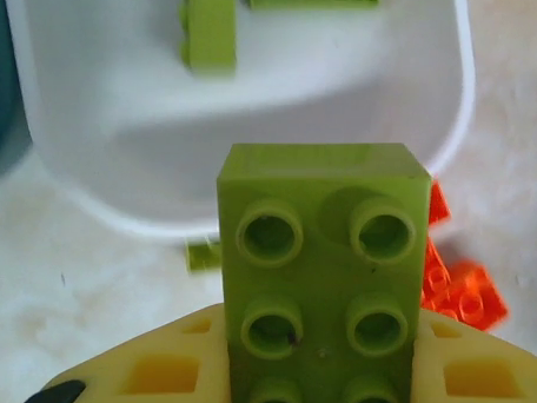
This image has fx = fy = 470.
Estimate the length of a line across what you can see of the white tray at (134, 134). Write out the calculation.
Physical size: about 16.2 cm
Edge pixels: (18, 58), (471, 58)
Size in pixels = 471 - 18 = 453 px
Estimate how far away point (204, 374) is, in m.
0.066
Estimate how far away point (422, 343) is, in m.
0.074
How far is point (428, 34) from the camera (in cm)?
20.4
